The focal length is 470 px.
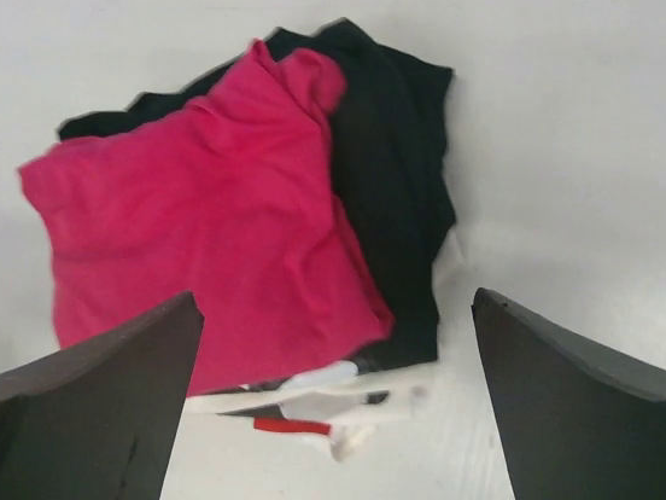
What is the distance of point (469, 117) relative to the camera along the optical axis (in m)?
0.311

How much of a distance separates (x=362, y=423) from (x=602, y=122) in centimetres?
23.8

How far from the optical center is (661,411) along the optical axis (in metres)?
0.063

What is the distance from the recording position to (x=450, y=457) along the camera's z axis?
0.306 metres

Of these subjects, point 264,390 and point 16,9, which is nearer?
point 264,390

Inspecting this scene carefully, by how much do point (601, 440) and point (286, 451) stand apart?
12.59 inches

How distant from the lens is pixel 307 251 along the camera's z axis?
0.269 meters

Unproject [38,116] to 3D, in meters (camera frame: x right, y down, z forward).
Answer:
(-0.333, -0.151, 0.532)

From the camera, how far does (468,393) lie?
30.2cm

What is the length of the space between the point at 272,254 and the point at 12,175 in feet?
1.445

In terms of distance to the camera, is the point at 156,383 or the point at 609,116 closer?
the point at 156,383

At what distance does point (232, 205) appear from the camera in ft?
0.949

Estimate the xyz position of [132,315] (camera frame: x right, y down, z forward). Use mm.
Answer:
(-128, 42, 302)

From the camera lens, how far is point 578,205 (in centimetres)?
27.9

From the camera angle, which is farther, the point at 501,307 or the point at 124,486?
the point at 501,307

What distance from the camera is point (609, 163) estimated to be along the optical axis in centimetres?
27.3

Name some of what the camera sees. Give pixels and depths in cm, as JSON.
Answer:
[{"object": "pink tee", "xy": [208, 239], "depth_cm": 29.0}]

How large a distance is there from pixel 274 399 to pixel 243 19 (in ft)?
1.023
